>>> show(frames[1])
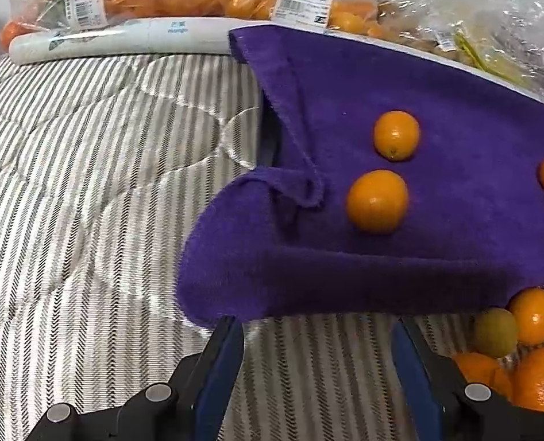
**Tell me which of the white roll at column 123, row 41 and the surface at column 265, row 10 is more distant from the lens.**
the surface at column 265, row 10

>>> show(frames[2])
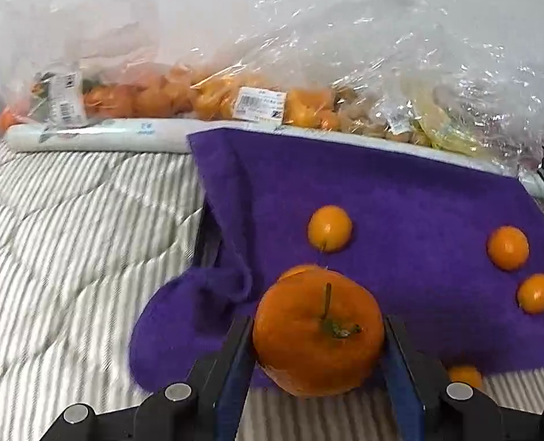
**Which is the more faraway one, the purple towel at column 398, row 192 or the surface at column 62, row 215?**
the purple towel at column 398, row 192

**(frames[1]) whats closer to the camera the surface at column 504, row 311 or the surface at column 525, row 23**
the surface at column 504, row 311

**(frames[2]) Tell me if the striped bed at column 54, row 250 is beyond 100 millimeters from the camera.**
yes

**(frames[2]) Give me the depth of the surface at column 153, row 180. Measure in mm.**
306 millimeters

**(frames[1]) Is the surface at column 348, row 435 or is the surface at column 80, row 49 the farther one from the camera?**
the surface at column 80, row 49

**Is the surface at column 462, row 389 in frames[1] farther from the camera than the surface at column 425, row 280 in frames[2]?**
no

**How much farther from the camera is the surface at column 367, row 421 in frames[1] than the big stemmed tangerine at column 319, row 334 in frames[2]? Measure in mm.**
43 millimeters

